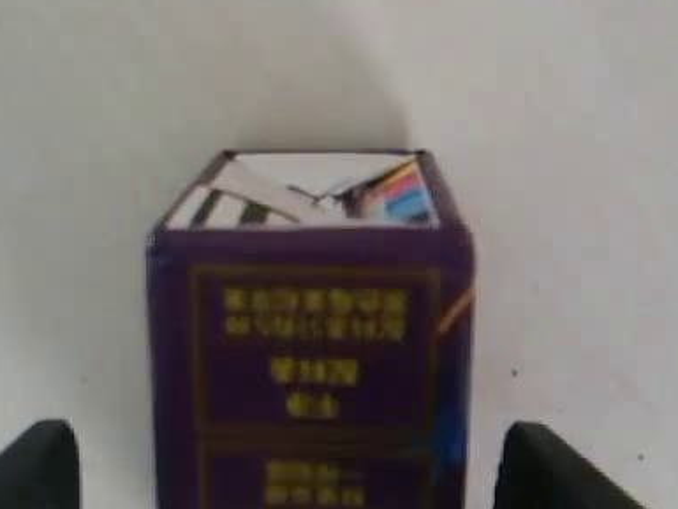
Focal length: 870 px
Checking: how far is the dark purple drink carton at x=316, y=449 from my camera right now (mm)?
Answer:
roughly 91 millimetres
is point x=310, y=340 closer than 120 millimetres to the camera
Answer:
yes
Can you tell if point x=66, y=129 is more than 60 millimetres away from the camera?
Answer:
yes
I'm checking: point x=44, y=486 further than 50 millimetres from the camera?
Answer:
yes
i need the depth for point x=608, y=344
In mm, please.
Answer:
roughly 144 millimetres
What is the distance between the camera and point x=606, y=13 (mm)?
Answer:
roughly 130 millimetres
